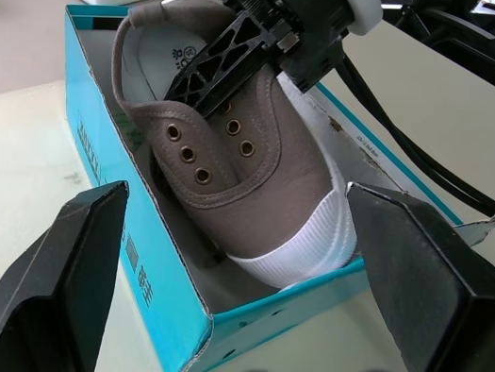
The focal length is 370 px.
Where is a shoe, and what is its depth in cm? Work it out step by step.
Position in the image: (246, 170)
Endpoints: (169, 183), (289, 102)
Size in pixels = sqrt((289 - 169)^2 + (183 - 102)^2) = 145 px
Actual size ≈ 6.7 cm
Depth = focal length * actual size / size in pixels = 370 * 6.7 / 145 = 17.1 cm
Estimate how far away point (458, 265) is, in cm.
6.4
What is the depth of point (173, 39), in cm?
19.6
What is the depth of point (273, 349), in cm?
19.3
